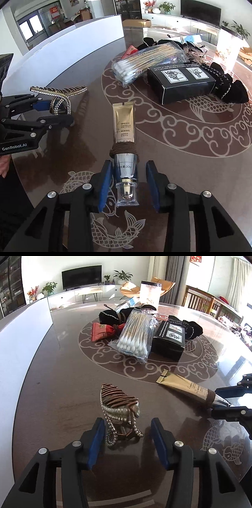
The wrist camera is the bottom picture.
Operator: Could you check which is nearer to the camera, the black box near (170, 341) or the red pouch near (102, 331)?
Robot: the black box
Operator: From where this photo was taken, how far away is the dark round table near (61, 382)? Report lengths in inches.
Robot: 6.5 inches
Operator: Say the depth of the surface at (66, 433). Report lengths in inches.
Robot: 4.7 inches
